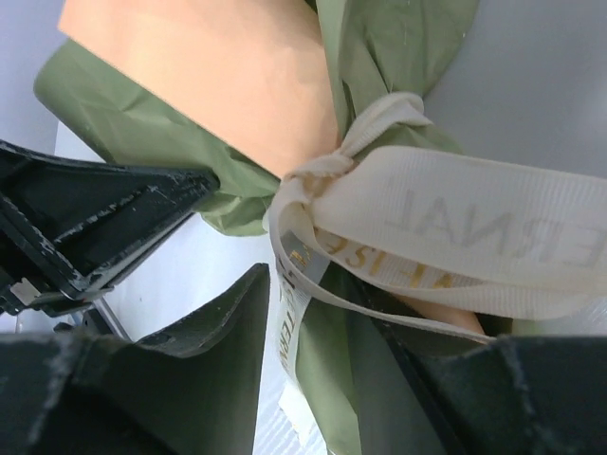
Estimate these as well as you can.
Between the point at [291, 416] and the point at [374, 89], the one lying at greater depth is the point at [291, 416].
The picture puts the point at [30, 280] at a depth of 0.153 m.
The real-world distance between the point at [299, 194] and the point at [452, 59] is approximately 0.091 m.
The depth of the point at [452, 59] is 0.147 m.
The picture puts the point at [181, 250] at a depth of 0.285 m.
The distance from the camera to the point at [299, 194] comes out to 0.109 m.
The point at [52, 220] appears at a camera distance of 0.162 m.
